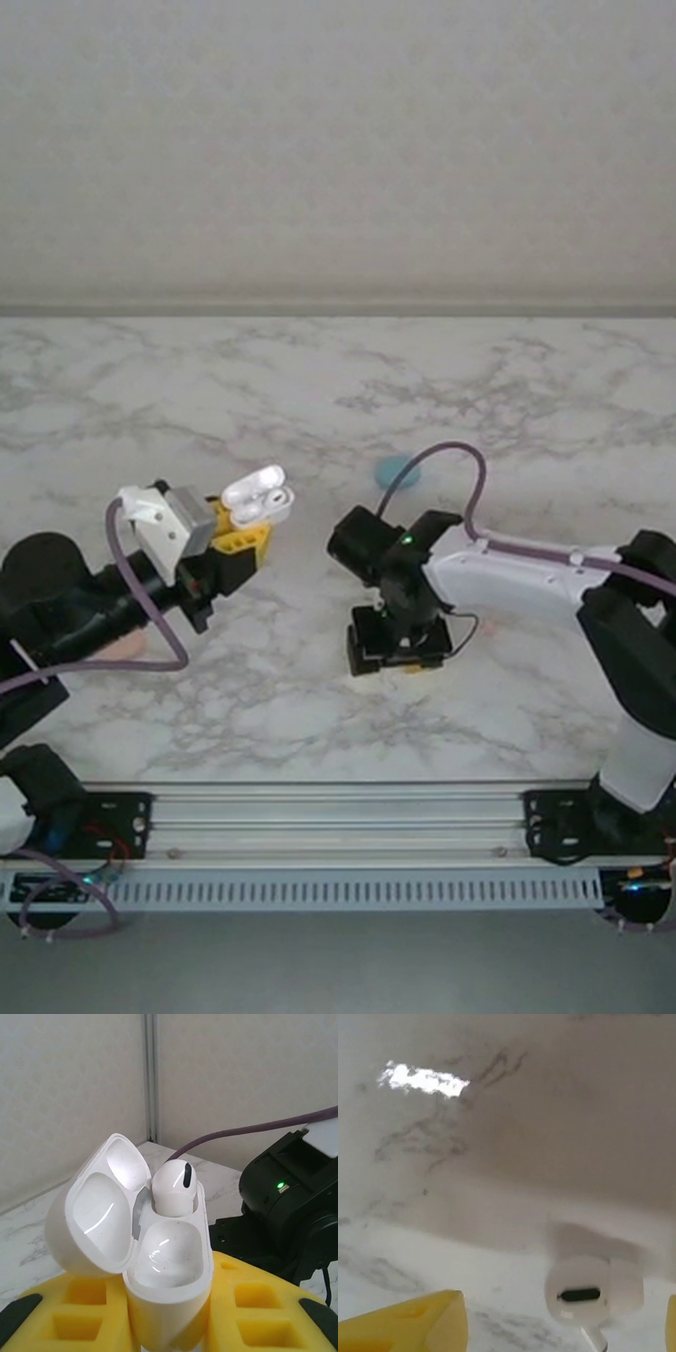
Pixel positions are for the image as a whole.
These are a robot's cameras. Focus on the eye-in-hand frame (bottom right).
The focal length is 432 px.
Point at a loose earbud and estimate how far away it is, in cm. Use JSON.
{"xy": [591, 1291], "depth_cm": 9.5}
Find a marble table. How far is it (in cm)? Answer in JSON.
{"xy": [542, 1045], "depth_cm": 7.6}
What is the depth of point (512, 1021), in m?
0.074
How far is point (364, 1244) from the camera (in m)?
0.111
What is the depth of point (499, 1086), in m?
0.081
